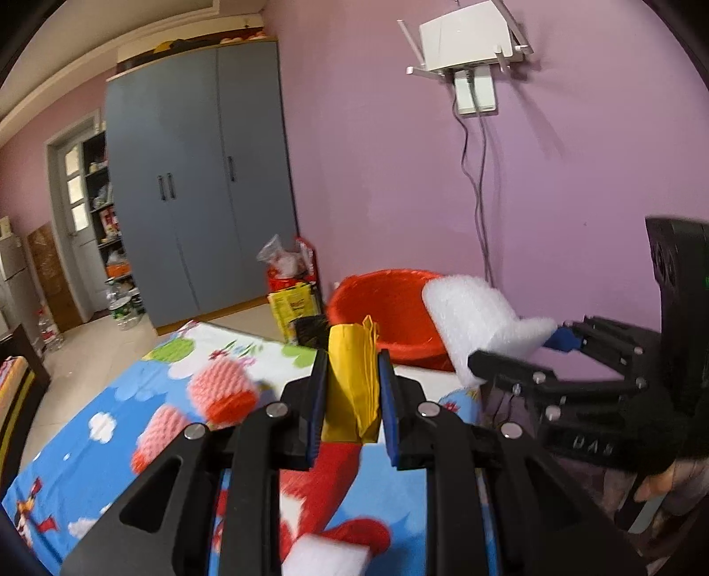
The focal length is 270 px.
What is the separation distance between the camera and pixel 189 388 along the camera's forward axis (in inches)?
11.04

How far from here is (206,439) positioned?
63 mm

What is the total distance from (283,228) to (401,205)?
1258 mm

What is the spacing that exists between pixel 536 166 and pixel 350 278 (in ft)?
1.31

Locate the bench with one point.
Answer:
[111,426]

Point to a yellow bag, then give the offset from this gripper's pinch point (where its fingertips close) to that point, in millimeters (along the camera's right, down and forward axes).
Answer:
(352, 377), offset (0, -1, -26)

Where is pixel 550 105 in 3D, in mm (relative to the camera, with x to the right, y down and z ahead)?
(274, -258, 235)

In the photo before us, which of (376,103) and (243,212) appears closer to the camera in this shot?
(376,103)

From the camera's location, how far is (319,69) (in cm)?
82.9

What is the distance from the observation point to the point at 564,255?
0.31 m

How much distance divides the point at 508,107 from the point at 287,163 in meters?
1.56

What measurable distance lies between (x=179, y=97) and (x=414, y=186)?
161.5cm

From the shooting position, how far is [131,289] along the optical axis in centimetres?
179.4

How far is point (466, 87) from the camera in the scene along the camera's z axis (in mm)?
341

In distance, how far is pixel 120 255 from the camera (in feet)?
5.65

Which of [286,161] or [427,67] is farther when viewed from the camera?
[286,161]

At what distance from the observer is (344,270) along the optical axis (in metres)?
1.21

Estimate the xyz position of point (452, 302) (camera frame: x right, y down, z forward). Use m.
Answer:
(0.070, 0.008, 0.185)

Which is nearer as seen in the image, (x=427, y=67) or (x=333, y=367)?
(x=333, y=367)
